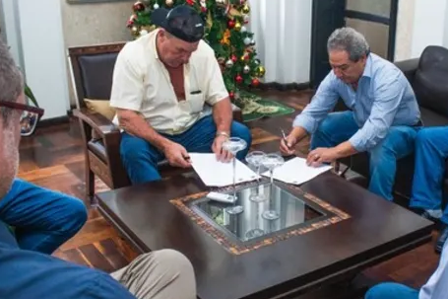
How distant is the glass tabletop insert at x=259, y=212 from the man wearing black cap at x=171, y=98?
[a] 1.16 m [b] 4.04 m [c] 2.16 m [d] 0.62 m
a
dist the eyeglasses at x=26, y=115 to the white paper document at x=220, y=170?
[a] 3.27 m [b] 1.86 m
b
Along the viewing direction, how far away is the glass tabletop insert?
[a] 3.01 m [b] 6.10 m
a
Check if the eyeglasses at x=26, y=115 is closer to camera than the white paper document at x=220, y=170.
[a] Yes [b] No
a
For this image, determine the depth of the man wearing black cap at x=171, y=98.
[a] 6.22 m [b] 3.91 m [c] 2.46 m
b
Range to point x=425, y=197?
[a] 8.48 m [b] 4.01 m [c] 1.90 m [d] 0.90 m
b
